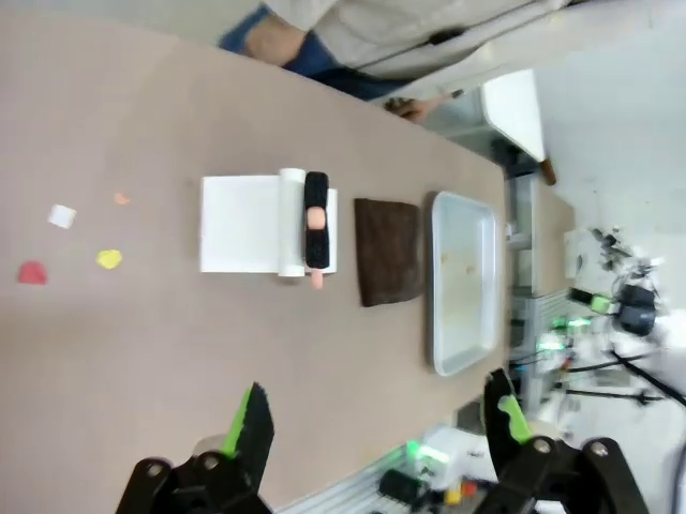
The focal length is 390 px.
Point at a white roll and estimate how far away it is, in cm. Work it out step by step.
Position in the image: (292, 177)
Edge pixels: (291, 276), (292, 168)
Span in the image = sqrt((292 - 291)^2 + (276 - 168)^2) = 108 px
Actual span: about 10.6 cm
Distance = focal length * actual span / span in the image = 390 * 10.6 / 108 = 38.3 cm
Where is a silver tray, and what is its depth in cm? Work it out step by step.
Position in the image: (465, 318)
Edge pixels: (465, 198), (465, 367)
Span in the image = 367 - 198 = 169 px
Actual span: about 36.1 cm
Distance = focal length * actual span / span in the image = 390 * 36.1 / 169 = 83.3 cm
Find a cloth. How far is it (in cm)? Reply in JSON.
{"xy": [315, 63], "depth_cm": 61.5}
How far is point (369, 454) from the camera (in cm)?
58.9
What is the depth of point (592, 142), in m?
3.07
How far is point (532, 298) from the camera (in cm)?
183.8
